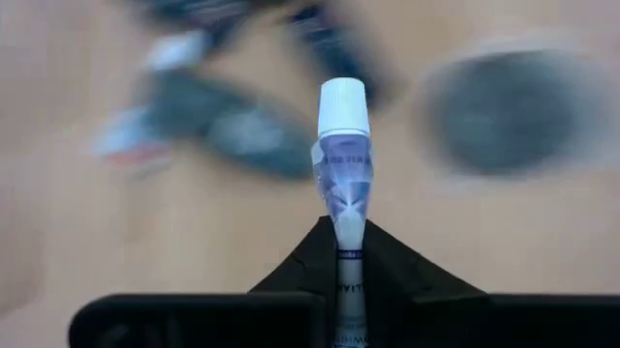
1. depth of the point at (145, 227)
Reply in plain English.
Around 210 millimeters.
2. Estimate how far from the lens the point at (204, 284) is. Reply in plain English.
Close to 196 millimeters.
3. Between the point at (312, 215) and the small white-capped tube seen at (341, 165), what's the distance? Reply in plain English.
It's about 110 millimeters.
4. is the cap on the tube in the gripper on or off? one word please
on
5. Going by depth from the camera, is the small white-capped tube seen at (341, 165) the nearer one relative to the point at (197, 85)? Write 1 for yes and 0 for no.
1
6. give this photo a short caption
gripper holding a tube over blurry clutter
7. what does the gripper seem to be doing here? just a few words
picking up or moving a tube
